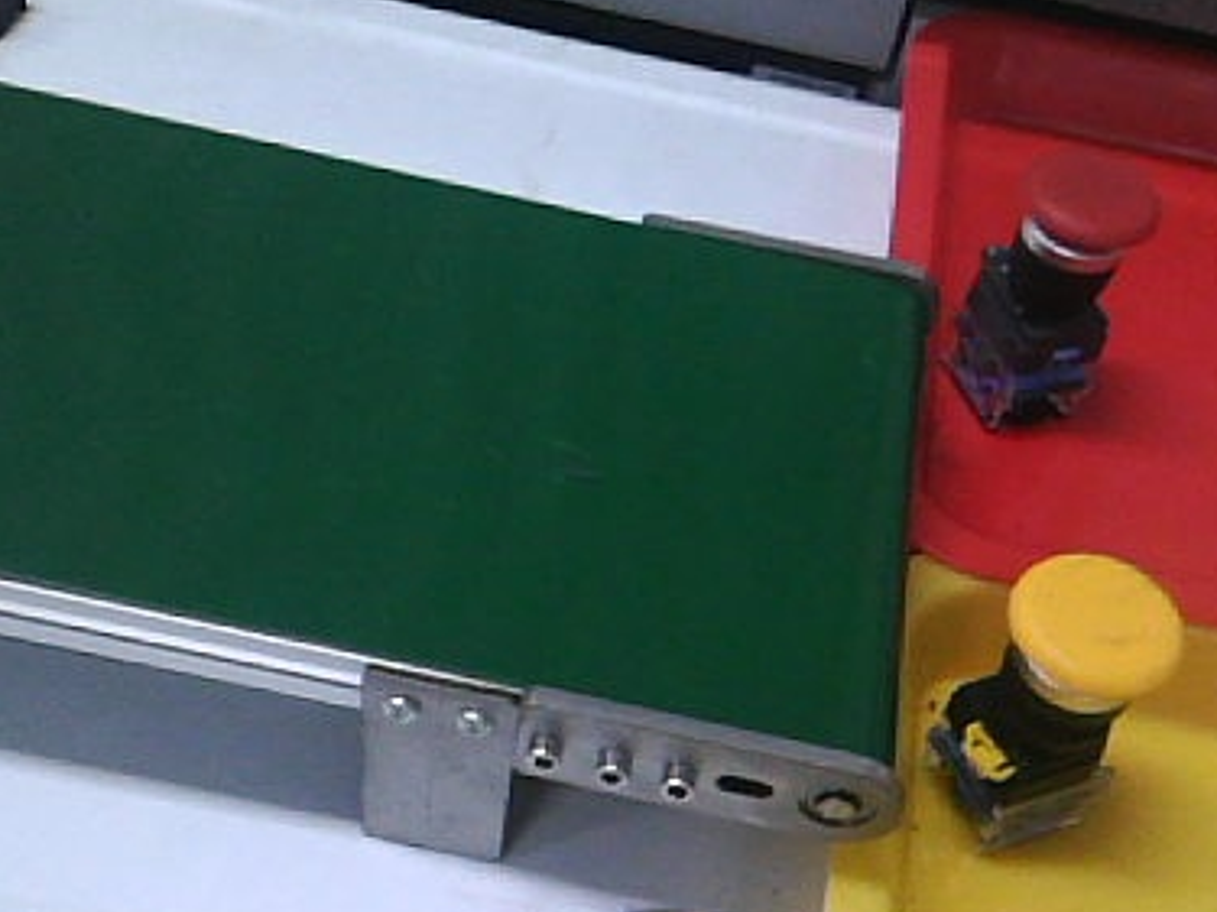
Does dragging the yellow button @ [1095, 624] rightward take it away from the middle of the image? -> Yes
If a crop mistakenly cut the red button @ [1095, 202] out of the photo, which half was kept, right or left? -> Left
